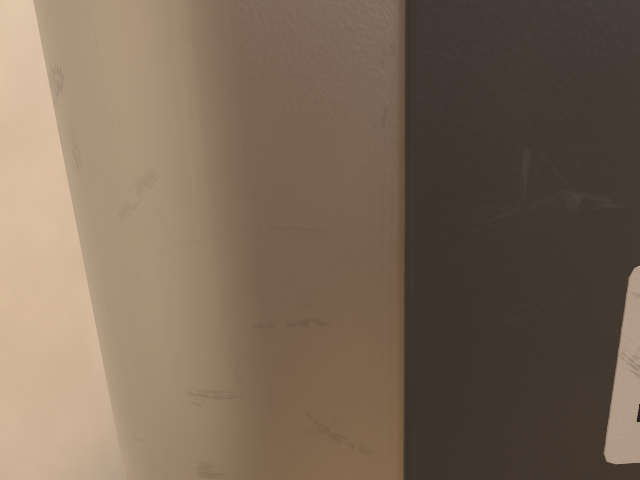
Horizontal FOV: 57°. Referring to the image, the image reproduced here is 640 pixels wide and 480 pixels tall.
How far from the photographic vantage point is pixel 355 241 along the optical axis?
75 millimetres

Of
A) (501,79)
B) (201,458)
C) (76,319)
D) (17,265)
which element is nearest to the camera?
(501,79)

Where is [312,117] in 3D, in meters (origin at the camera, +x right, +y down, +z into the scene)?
(-0.001, -0.015, 0.070)

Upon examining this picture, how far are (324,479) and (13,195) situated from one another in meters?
0.548

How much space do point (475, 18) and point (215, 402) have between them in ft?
0.199

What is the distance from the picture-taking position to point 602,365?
81mm

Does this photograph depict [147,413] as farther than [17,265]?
No

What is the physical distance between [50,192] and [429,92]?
577 mm

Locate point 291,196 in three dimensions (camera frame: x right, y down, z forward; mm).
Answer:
(-4, -5, 73)

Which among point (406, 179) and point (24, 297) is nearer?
point (406, 179)

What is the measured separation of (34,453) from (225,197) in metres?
0.653

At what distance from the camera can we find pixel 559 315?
78mm

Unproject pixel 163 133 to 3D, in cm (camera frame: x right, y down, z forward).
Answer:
(-1.9, -1.3, 7.2)

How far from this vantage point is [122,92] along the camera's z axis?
0.235 feet

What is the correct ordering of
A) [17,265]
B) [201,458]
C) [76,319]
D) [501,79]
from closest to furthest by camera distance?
[501,79] → [201,458] → [17,265] → [76,319]

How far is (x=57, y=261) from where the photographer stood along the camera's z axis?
1.941 feet

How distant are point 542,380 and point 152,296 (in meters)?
0.055

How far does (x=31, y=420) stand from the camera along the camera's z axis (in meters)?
0.604

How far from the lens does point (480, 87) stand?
0.068m

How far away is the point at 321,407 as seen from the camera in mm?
83

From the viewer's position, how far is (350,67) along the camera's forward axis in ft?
0.224

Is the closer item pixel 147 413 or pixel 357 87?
pixel 357 87
